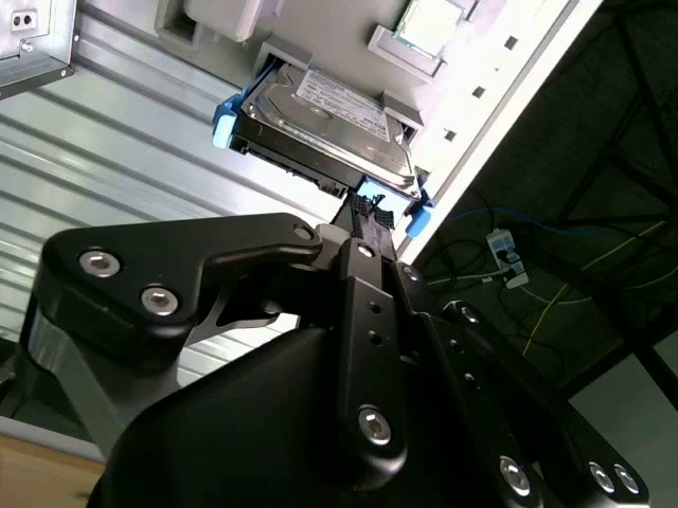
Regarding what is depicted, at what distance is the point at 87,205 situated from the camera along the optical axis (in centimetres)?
40.0

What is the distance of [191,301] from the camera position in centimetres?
7.5

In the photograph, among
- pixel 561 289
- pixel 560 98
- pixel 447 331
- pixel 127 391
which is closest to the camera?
pixel 127 391

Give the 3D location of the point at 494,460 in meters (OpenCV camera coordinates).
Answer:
(0.025, 0.034, 0.067)

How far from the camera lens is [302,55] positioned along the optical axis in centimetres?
29.3

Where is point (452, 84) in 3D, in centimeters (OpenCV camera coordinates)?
(8.8, -12.8, 31.8)

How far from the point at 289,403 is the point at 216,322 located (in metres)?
0.036

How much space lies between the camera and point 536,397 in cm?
9.6

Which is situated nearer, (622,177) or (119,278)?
(119,278)

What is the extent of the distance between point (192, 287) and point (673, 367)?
66.25 inches

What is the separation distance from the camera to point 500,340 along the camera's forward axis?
0.373 feet

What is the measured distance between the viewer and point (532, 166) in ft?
3.904

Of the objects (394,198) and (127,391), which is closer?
(127,391)

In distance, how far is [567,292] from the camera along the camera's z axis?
1407mm

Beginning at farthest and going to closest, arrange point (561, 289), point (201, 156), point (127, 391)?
1. point (561, 289)
2. point (201, 156)
3. point (127, 391)

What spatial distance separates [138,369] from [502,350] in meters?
0.086

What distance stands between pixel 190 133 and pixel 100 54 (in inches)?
3.40

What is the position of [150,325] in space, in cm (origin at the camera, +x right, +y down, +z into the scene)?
(-3.0, 1.2, 6.6)

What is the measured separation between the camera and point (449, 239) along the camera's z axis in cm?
134.6

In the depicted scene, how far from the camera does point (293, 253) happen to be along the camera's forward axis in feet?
0.348

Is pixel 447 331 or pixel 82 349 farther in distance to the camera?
pixel 447 331

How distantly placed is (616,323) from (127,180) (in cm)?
141.2

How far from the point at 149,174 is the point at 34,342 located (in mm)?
336
